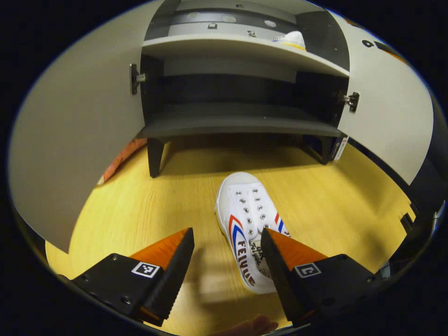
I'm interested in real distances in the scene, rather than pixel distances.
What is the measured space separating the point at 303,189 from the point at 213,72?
0.449 meters

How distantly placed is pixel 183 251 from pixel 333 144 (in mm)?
424

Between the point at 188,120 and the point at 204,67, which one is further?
the point at 204,67

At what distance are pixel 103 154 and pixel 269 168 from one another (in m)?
0.306

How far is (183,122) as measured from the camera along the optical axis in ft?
0.794

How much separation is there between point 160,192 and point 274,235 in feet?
0.719

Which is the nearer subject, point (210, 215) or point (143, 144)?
point (210, 215)

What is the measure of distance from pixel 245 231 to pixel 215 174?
0.171m

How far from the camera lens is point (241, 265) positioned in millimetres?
123

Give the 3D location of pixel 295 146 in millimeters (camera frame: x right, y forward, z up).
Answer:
(216, 410, 74)

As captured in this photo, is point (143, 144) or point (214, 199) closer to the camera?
point (214, 199)

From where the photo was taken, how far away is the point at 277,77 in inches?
15.92

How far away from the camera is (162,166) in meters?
0.328

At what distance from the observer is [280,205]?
23.5 centimetres

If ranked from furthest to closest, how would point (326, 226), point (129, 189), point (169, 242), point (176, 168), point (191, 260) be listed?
point (176, 168)
point (129, 189)
point (326, 226)
point (191, 260)
point (169, 242)

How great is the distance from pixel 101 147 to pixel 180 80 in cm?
39.4

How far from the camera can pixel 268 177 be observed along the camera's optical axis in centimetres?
29.8

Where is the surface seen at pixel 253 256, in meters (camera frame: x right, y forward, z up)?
(0.030, 0.129, -0.106)

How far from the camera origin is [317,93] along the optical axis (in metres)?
0.329

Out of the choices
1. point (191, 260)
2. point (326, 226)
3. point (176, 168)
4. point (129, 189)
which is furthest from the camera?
point (176, 168)

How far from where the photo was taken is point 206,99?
43.6cm

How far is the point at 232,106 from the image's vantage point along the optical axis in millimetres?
363

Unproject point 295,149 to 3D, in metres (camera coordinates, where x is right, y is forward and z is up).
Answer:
(0.207, 0.397, 0.062)
